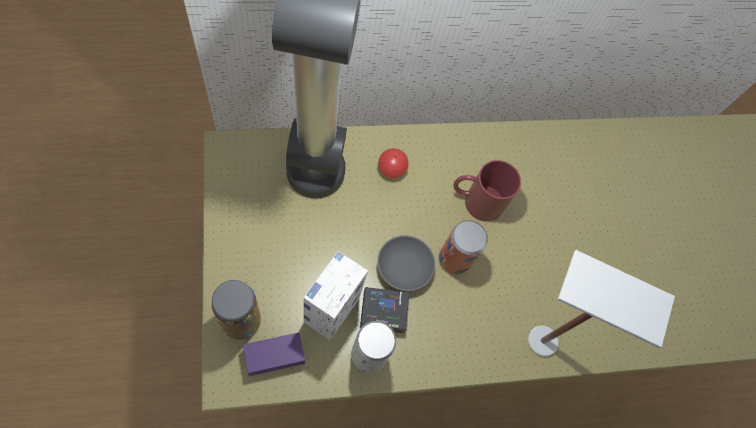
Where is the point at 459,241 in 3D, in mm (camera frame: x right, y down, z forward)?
(143, 48, 1083)

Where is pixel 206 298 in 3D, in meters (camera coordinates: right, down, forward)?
(-0.311, 0.153, 1.116)

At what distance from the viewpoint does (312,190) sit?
1.19 meters

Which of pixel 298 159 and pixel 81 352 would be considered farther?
pixel 81 352

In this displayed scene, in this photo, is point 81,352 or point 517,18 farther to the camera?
point 81,352

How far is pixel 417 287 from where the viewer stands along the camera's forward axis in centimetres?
113.8

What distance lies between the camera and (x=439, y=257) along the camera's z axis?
1181mm

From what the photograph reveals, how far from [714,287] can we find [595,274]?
509 mm

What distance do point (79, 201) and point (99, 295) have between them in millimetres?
324

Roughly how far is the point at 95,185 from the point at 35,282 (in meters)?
0.35

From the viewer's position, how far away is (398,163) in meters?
1.21

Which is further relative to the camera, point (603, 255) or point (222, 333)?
point (603, 255)

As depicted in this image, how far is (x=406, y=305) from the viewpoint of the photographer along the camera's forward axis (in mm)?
1121

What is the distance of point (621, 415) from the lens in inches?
73.39

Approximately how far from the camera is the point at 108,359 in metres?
1.76

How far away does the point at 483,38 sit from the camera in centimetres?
133.4

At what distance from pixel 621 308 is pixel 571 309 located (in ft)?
1.05

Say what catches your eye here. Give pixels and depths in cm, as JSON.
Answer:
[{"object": "mug", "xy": [496, 184], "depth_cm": 124.9}, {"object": "box", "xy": [333, 295], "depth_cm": 97.5}]
